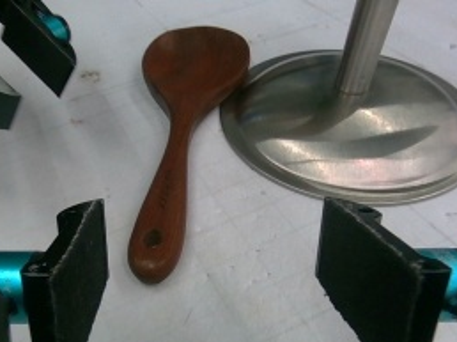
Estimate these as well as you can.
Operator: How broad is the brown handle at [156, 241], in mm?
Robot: approx. 20 mm
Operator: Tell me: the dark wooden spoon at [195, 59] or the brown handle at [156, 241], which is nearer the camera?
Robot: the brown handle
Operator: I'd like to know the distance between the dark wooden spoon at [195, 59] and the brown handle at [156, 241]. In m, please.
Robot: approx. 0.155 m
